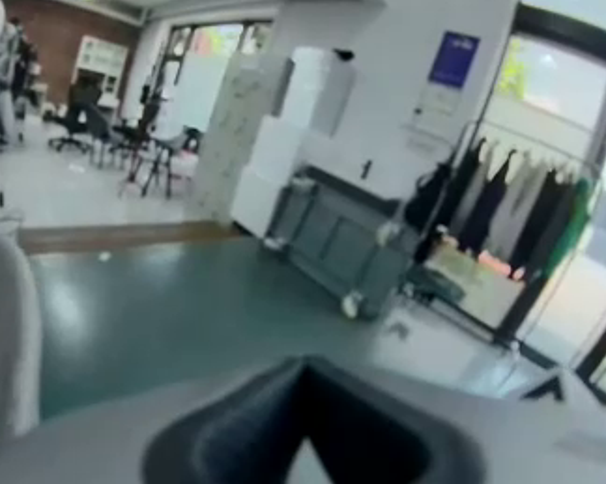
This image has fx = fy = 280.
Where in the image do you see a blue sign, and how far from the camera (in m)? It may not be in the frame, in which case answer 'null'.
(457, 56), 1.73 metres
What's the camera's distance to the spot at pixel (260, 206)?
Approx. 2.36 metres.
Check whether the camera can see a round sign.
Nope.
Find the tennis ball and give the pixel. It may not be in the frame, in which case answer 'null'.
null
